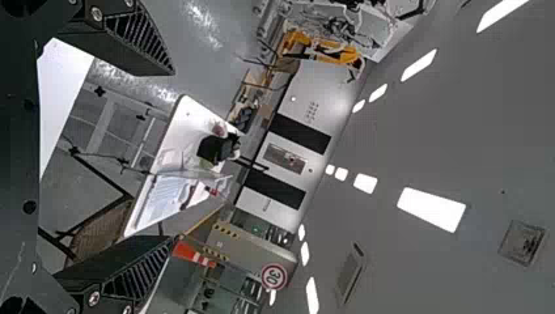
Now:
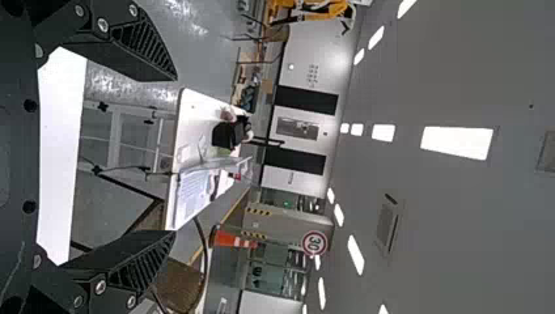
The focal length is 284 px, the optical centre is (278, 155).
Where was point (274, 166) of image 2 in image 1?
[253, 190]
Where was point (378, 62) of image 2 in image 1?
[376, 116]
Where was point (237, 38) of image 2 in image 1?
[249, 60]
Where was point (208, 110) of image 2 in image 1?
[202, 121]
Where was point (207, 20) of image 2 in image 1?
[225, 36]
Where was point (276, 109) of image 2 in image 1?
[269, 135]
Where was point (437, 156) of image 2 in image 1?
[410, 218]
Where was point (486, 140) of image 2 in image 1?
[457, 214]
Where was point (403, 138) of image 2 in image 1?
[382, 193]
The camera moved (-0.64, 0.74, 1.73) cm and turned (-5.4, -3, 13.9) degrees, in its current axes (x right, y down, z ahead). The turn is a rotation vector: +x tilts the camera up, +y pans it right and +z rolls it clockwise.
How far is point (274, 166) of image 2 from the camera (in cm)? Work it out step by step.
Match in image 1: (253, 190)
Lens distortion: small
Without the rotation = (253, 190) rotated by (5.4, 3, -13.9) degrees = (274, 166)
Shift in x = 274 - 274 = 0 px, too small to triangulate
Depth ≈ 926.4 cm
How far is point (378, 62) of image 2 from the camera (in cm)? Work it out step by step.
Match in image 1: (376, 116)
Lens distortion: small
Without the rotation = (376, 116) rotated by (5.4, 3, -13.9) degrees = (379, 62)
Shift in x = 379 - 378 = 1 px, too small to triangulate
Depth ≈ 624.3 cm
